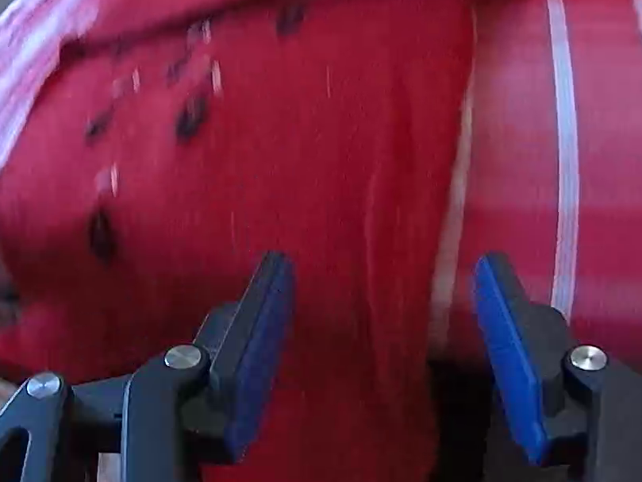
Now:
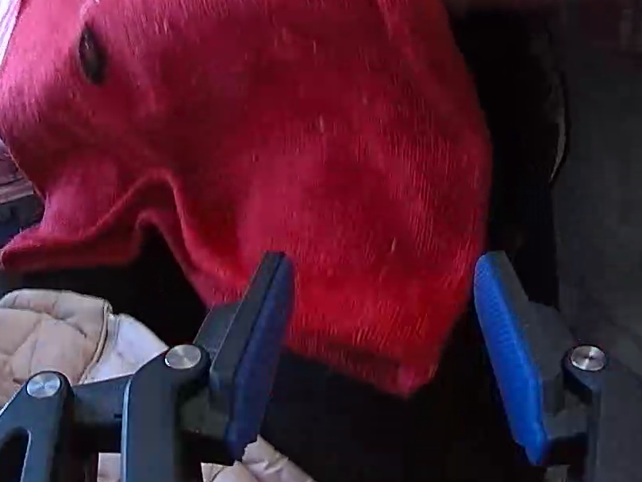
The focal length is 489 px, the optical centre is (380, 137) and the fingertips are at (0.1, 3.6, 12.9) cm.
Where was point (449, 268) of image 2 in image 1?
out of view
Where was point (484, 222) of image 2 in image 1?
out of view
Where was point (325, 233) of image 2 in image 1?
[293, 475]
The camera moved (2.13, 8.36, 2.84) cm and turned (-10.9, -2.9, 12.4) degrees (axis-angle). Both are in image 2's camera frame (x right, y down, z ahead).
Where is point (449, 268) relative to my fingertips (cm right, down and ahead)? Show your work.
In image 1: out of view, so can't triangulate
Estimated depth ≈ 15.2 cm
Right of the camera = (x - centre x) × depth / focal length = (449 - 380) × 15.2 / 489 = 2.1 cm
Down from the camera = (y - centre y) × depth / focal length = (268 - 137) × 15.2 / 489 = 4.1 cm
Offset = (right, down, depth) - fingertips = (2.1, 4.1, 15.2) - (0.1, 3.6, 12.9) = (2.0, 0.5, 2.3) cm
Would the fingertips close on that exact spot? no
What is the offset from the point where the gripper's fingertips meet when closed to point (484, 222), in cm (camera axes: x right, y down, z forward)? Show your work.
In image 1: out of view, so can't triangulate
Estimated depth ≈ 15.6 cm
Right of the camera = (x - centre x) × depth / focal length = (484 - 380) × 15.6 / 489 = 3.3 cm
Down from the camera = (y - centre y) × depth / focal length = (222 - 137) × 15.6 / 489 = 2.7 cm
Offset = (right, down, depth) - fingertips = (3.3, 2.7, 15.6) - (0.1, 3.6, 12.9) = (3.2, -0.9, 2.7) cm
Would the fingertips close on that exact spot? no
